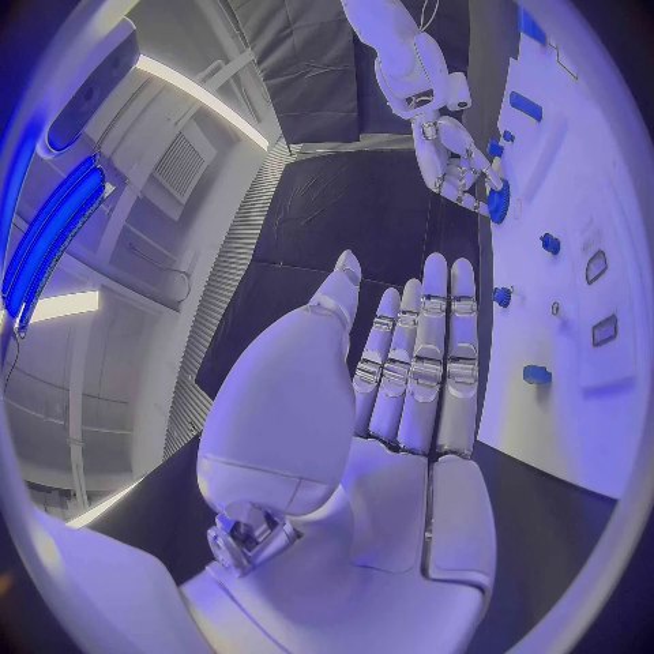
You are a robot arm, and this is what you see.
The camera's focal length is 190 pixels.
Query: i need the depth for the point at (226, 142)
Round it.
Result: Close to 5 ft.
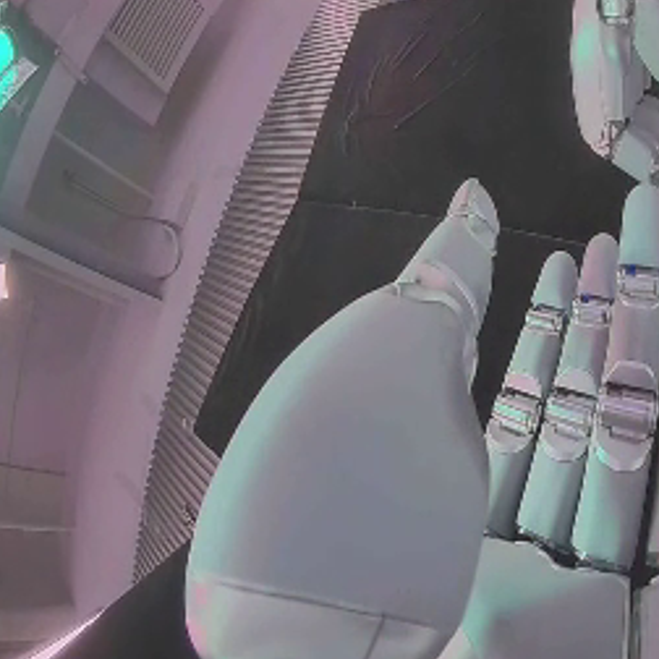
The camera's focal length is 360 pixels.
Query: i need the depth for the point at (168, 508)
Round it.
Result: Close to 5 ft.
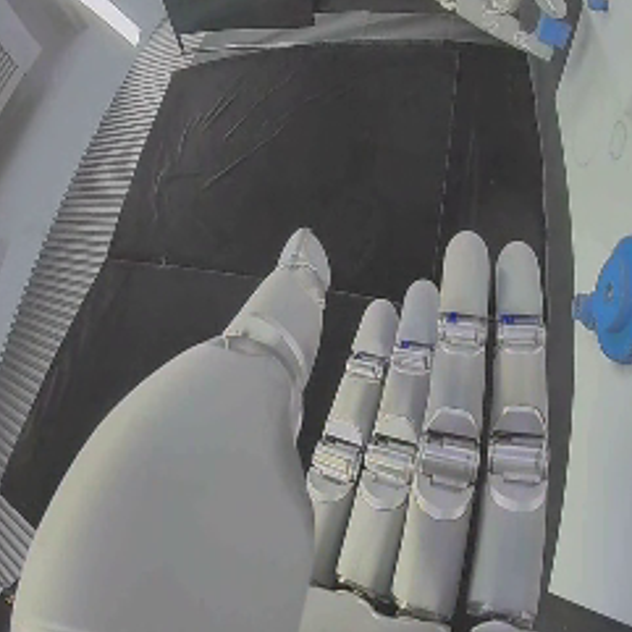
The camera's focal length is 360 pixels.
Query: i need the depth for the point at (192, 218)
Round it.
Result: Close to 3 ft.
